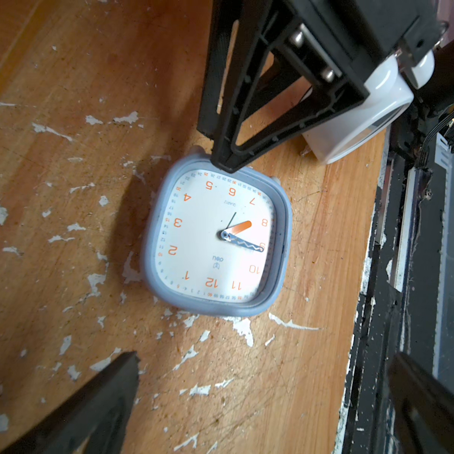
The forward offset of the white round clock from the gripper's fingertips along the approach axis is 0.07 meters.
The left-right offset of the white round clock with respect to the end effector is 0.03 meters left.
